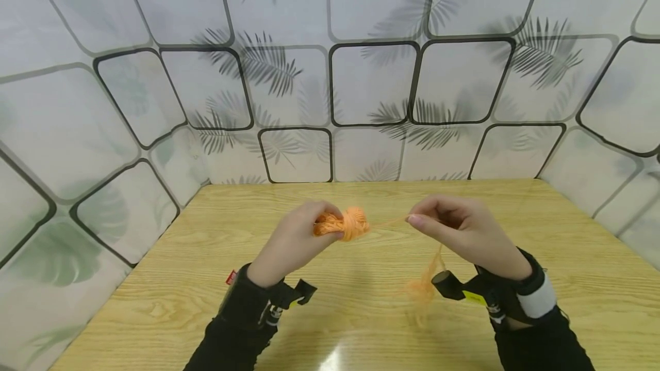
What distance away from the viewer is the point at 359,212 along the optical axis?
37.0 centimetres

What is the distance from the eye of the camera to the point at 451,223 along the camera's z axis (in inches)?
10.64

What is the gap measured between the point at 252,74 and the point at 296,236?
455 mm

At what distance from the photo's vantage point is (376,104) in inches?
23.37

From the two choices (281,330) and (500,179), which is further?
(500,179)

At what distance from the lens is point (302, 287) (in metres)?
0.32

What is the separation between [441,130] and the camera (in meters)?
0.63

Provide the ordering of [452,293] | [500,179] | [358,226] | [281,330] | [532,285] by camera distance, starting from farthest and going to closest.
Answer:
[500,179]
[281,330]
[358,226]
[452,293]
[532,285]

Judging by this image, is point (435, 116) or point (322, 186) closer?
point (435, 116)

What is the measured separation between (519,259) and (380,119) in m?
0.46

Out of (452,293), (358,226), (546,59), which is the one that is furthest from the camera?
(546,59)

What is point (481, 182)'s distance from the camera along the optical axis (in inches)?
27.31

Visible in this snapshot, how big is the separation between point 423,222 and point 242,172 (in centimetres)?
59.5

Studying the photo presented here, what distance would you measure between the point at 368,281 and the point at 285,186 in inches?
15.57

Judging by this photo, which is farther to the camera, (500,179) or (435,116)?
(500,179)

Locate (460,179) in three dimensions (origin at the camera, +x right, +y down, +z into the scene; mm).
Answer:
(383, -16, 722)

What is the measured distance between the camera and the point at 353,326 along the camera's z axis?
15.50 inches

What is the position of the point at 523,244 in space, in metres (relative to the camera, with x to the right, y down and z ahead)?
(0.401, 0.135, 0.511)

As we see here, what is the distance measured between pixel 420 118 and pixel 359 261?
1.336 ft

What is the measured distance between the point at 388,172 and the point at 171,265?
57.5 cm

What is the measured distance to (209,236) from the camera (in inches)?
22.39

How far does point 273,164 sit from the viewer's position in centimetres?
70.8

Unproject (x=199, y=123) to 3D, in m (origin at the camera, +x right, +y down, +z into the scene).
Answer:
(-0.324, -0.171, 0.617)
